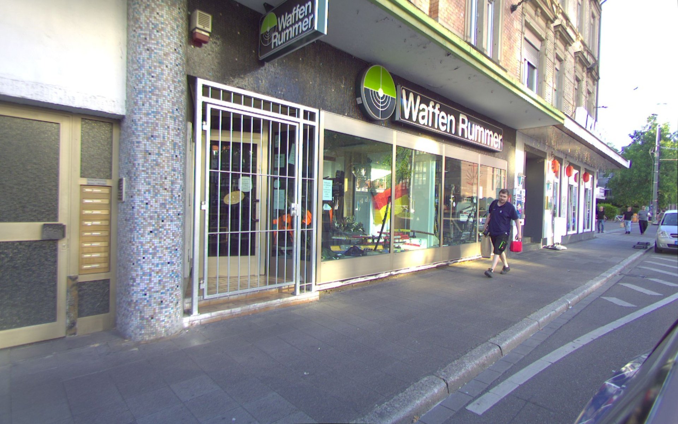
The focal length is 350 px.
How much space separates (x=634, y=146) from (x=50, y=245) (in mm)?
66967

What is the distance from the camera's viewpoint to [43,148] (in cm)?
341

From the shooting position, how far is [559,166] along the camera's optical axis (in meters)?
14.2

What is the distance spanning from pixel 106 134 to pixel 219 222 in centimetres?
577

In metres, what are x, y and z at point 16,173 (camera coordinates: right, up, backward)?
(-2.96, 0.31, -3.25)

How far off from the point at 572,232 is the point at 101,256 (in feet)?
56.2

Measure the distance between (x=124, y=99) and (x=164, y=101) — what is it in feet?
1.58

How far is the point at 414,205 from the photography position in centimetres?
785

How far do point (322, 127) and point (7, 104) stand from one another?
340 centimetres

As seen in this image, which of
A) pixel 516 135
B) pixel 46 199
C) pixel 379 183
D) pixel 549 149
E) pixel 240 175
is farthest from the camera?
pixel 549 149

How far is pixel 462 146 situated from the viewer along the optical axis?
809 cm

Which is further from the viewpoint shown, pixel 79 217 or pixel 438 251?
pixel 438 251

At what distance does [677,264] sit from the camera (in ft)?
32.6

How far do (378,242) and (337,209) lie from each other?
125 centimetres

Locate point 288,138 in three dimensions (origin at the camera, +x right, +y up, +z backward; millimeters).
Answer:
(-616, 901, -4721)

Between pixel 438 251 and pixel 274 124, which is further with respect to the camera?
pixel 438 251

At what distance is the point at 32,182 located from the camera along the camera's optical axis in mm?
3339

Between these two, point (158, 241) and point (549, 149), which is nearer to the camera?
point (158, 241)

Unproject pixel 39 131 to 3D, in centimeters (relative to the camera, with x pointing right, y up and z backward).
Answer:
(-287, 71, -341)

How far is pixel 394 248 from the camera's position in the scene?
21.8ft

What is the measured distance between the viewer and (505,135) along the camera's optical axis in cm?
973

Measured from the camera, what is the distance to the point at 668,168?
48296 mm

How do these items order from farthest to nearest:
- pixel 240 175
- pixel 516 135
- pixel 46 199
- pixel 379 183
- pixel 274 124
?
1. pixel 516 135
2. pixel 379 183
3. pixel 274 124
4. pixel 240 175
5. pixel 46 199
